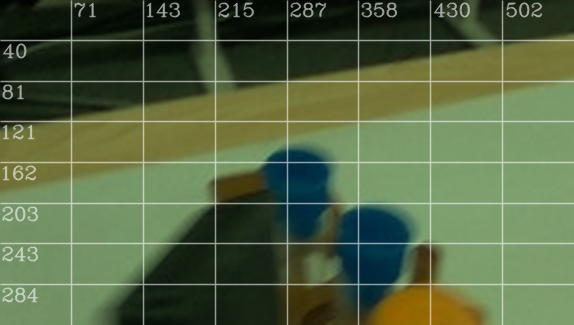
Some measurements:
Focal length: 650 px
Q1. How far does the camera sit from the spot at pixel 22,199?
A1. 36.1cm

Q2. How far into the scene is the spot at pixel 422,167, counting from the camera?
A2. 36.2cm

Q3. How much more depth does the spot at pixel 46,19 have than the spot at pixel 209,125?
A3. 160.1cm

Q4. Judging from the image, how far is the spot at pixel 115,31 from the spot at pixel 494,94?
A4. 166.3cm

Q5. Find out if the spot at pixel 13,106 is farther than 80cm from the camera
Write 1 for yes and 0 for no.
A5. 1

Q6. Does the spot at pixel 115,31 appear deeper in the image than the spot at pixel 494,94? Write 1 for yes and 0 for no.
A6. 1

